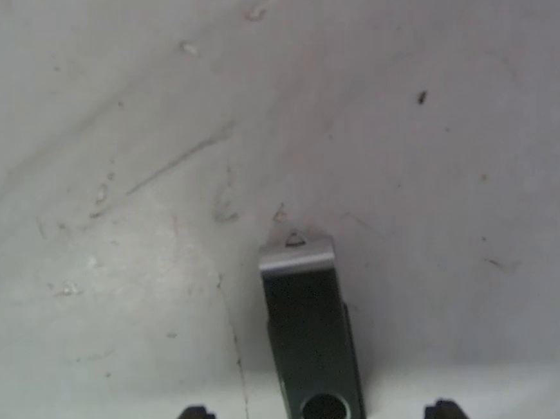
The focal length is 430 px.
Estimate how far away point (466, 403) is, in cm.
11.5
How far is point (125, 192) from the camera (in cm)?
9.6
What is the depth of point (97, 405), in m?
0.11
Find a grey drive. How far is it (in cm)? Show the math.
Pixel: (315, 338)
Endpoints: (273, 356), (353, 342)
Span in the image = sqrt((353 - 273)**2 + (356 - 342)**2) = 81 px
Actual span ~ 1.9 cm
Depth = focal length * actual span / span in the image = 430 * 1.9 / 81 = 10.1 cm
